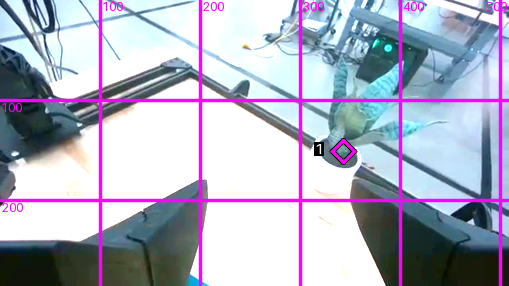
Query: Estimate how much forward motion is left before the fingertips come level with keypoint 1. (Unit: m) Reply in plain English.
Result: Around 0.338 m forward.
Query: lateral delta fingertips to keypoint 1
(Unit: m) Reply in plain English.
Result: Approximately 0.149 m right.
